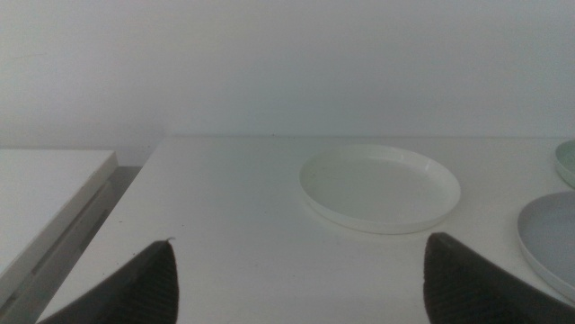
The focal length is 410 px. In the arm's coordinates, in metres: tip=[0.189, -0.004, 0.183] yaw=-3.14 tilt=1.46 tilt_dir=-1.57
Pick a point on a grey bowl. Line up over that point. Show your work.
Grey bowl: at (549, 238)
Where the gripper would land: below the image
Gap right in the image ≈ 0.256 m
Gap up in the image ≈ 0.223 m
Image right, in the arm's axes = (cos(yaw), sin(yaw)) = (cos(-3.14), sin(-3.14)) = (-1.000, -0.002)
Image up, in the arm's axes = (-sin(yaw), cos(yaw)) = (0.002, -1.000)
Move = gap right × image right + gap up × image up = 0.256 × (-1.000, -0.002) + 0.223 × (0.002, -1.000) = (-0.256, -0.224) m
New position = tip + move = (0.189, -0.004) + (-0.256, -0.224) = (-0.067, -0.228) m
Length of the move = √((-0.256)² + (-0.224)²) = 0.340 m
Lined up already (within 0.02 m)? 0.340 ≥ 0.02, so no
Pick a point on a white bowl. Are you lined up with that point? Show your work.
White bowl: at (379, 187)
Where the gripper would land: below the image
Gap right in the image ≈ 0.111 m
Gap up in the image ≈ 0.325 m
Image right, in the arm's axes = (cos(yaw), sin(yaw)) = (cos(-3.14), sin(-3.14)) = (-1.000, -0.002)
Image up, in the arm's axes = (-sin(yaw), cos(yaw)) = (0.002, -1.000)
Move = gap right × image right + gap up × image up = 0.111 × (-1.000, -0.002) + 0.325 × (0.002, -1.000) = (-0.110, -0.325) m
New position = tip + move = (0.189, -0.004) + (-0.110, -0.325) = (0.079, -0.329) m
Length of the move = √((-0.110)² + (-0.325)²) = 0.343 m
Lined up (within 0.02 m)? 0.343 ≥ 0.02, so no
